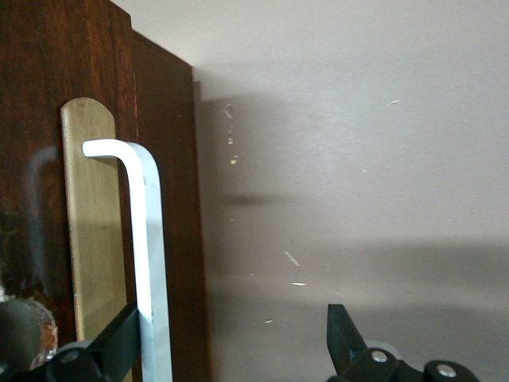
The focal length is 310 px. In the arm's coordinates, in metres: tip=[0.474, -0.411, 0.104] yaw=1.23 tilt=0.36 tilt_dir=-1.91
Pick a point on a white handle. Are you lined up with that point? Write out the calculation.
White handle: pixel (140, 165)
Spot straight below the gripper: (290, 254)
Error right in the picture: about -0.029 m
Error up in the picture: about 0.079 m
Picture right, in the arm's axes = (cos(yaw), sin(yaw)) = (cos(1.23), sin(1.23)) = (0.334, 0.942)
Picture up, in the arm's axes = (-sin(yaw), cos(yaw)) = (-0.942, 0.334)
Move = error right * picture right + error up * picture up = -0.029 * (0.334, 0.942) + 0.079 * (-0.942, 0.334) = (-0.084, -0.001) m
New position = tip + move = (0.474, -0.411) + (-0.084, -0.001) = (0.390, -0.412) m
Distance to move = sqrt((-0.084)^2 + (-0.001)^2) = 0.084 m
Lined up (within 0.02 m)? 0.084 >= 0.02, so no
